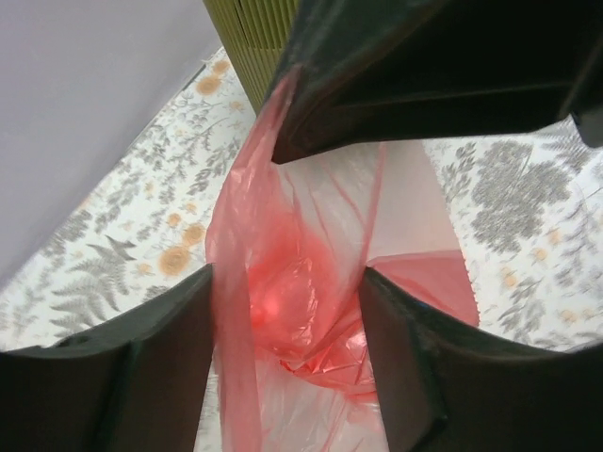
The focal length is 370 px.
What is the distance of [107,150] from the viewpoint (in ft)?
1.778

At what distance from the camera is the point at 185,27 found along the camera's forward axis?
56.9 cm

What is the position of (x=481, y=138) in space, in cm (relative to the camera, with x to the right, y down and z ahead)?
(24.3, -11.7, 47.4)

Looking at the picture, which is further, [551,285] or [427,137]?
[551,285]

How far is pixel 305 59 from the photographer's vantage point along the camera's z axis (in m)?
0.081

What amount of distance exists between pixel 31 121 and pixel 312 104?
49.0cm

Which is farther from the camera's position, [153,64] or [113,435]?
[153,64]

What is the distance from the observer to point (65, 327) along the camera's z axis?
1.478 ft

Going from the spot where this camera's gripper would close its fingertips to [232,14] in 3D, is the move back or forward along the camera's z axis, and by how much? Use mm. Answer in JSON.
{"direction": "forward", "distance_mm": 140}

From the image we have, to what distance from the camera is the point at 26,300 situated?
18.63 inches

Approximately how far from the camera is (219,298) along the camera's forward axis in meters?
0.127

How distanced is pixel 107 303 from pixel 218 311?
391 millimetres

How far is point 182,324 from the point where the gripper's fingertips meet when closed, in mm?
59

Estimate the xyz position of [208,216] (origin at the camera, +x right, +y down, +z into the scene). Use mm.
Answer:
(-112, -17, 484)

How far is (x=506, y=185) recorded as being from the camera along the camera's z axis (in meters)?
0.444

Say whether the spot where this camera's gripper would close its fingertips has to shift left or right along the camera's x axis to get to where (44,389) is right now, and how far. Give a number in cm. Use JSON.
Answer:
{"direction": "left", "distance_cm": 3.3}

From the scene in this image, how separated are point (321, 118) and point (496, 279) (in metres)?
0.384

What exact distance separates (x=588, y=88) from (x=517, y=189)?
421 mm

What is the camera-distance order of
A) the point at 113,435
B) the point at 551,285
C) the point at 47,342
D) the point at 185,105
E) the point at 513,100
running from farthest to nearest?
the point at 185,105, the point at 47,342, the point at 551,285, the point at 513,100, the point at 113,435

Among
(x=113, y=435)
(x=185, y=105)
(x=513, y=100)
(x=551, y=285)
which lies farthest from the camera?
(x=185, y=105)

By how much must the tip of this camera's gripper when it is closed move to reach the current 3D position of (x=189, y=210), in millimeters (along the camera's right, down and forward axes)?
(-138, -43, 344)

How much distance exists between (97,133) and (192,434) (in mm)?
521

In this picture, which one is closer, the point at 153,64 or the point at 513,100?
the point at 513,100

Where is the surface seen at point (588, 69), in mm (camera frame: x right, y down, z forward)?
(55, -30, 68)

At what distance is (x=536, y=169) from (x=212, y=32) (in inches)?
20.98

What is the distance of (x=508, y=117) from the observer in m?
0.091

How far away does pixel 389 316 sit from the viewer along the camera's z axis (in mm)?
106
